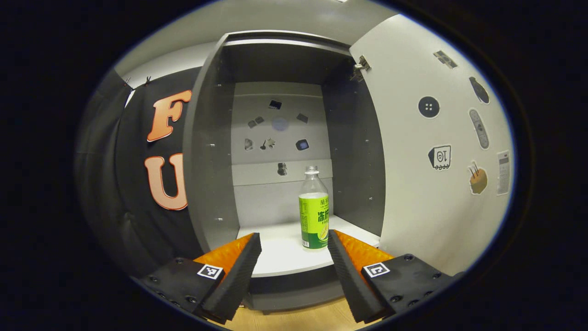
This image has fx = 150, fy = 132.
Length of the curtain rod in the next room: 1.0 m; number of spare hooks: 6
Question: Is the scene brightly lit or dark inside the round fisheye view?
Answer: Bright

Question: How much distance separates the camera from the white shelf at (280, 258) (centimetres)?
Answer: Approx. 26 cm

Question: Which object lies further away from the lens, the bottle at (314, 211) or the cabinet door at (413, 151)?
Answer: The bottle

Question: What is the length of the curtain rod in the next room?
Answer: 1.0 m

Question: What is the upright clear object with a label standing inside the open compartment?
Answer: It is a plastic bottle.

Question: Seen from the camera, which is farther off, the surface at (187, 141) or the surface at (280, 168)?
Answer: The surface at (280, 168)

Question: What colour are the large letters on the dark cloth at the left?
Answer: Orange with pale edges

